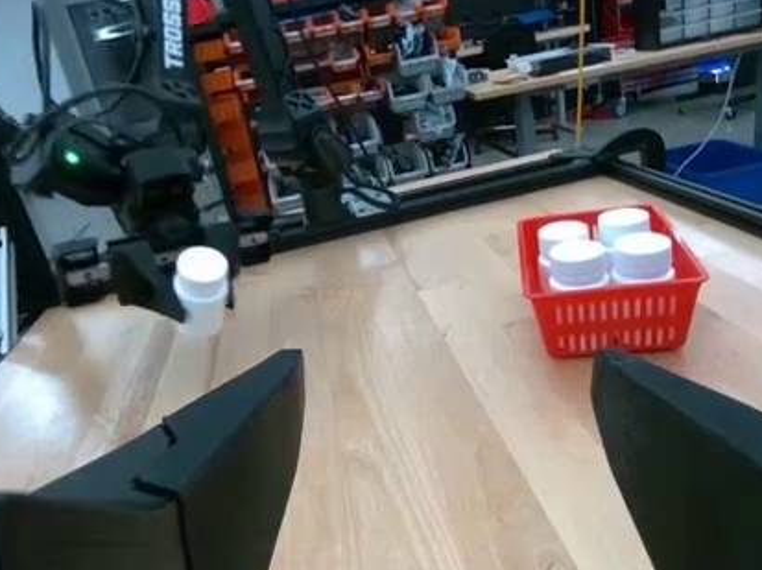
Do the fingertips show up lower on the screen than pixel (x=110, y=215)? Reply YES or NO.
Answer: YES
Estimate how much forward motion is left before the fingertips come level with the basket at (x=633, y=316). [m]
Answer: roughly 0.259 meters
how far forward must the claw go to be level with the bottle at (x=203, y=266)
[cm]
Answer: roughly 32.4 centimeters
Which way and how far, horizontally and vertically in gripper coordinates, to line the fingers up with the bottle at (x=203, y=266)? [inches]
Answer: 5.9 inches left and 3.9 inches down
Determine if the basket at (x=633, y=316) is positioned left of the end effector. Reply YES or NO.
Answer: NO
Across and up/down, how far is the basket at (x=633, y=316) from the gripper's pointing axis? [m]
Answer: 0.150 meters right and 0.109 meters down
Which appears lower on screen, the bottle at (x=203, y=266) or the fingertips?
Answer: the fingertips
